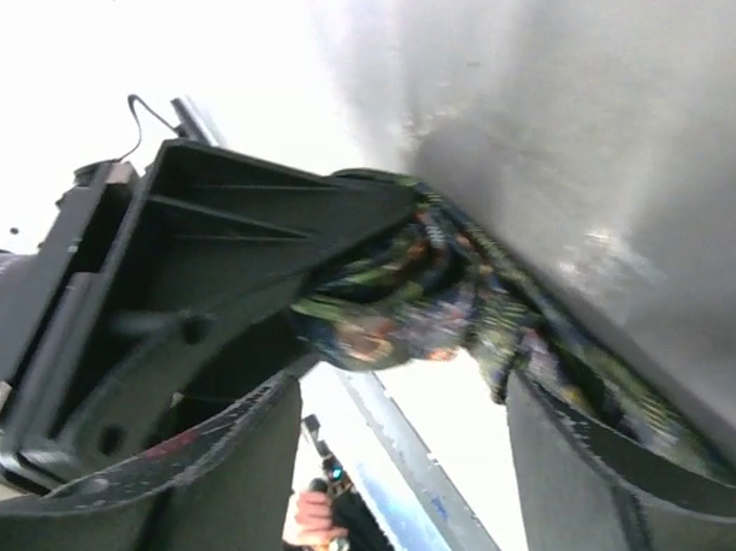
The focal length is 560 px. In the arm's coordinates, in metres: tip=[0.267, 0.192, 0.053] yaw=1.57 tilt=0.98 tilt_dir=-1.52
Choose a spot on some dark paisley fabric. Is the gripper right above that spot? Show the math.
Dark paisley fabric: at (436, 291)
Where the gripper would land: (490, 331)
Offset right in the picture ≈ -0.018 m
Offset up in the picture ≈ 0.005 m
Picture right, in the arm's axes = (cos(yaw), sin(yaw)) = (cos(1.57), sin(1.57)) = (0.001, 1.000)
Picture up, in the arm's axes = (-sin(yaw), cos(yaw)) = (-1.000, 0.001)
Move = offset right × picture right + offset up × picture up = -0.018 × (0.001, 1.000) + 0.005 × (-1.000, 0.001) = (-0.005, -0.018) m
Goal = tip + move = (0.267, 0.192) + (-0.005, -0.018) = (0.262, 0.174) m
Length of the move = √((-0.005)² + (-0.018)²) = 0.019 m
Lined up (within 0.02 m)? 0.019 < 0.02, so yes
